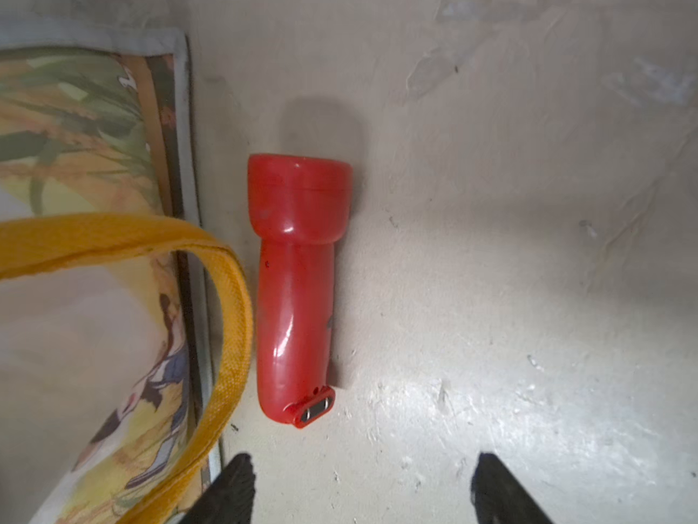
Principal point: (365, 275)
Assuming camera axes x right, y down, z forward, what's the position vector of the yellow handle with respect to the gripper fingertips, in mm?
Answer: [-100, -58, 10]
Please determine the vector pointing from the gripper's fingertips to the stubby red plastic flashlight, with components in mm along the camera axes (x right, y down, z forward).
Answer: [-26, -82, 52]
